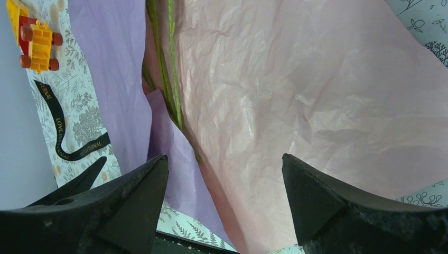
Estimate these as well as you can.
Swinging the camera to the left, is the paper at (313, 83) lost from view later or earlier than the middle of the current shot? earlier
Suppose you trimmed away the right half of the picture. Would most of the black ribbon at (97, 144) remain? yes
